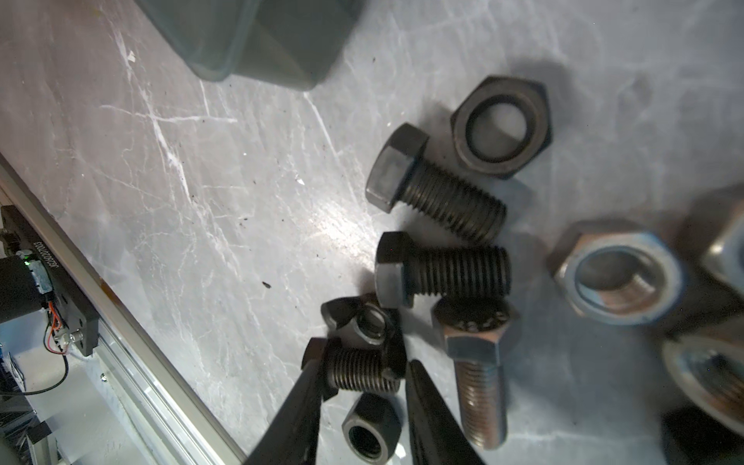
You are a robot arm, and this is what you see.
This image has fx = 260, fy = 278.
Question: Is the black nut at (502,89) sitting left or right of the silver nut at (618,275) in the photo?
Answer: left

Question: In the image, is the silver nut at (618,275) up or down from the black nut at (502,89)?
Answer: down

